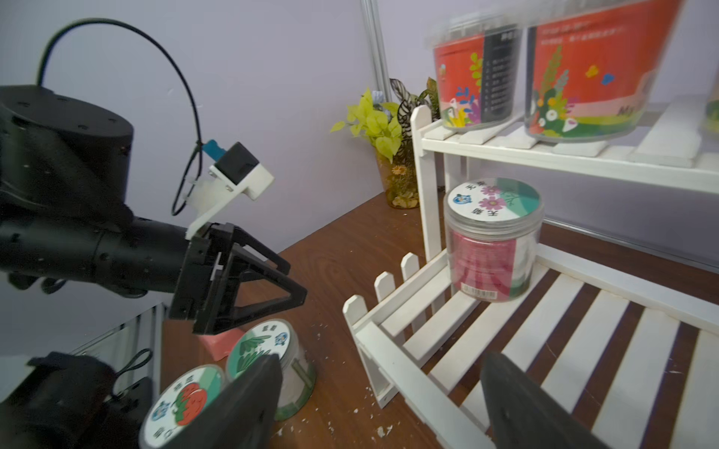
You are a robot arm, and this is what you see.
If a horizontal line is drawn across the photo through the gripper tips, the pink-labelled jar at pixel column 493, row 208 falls above it.
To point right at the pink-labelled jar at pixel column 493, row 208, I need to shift 10.0 cm to the right and 0.2 cm up.
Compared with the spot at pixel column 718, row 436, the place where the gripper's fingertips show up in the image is higher.
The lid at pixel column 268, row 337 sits 29.0 cm from the gripper's fingertips.
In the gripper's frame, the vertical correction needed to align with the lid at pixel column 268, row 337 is 18.4 cm down.
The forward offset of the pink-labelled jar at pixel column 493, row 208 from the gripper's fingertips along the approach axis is 14.4 cm.
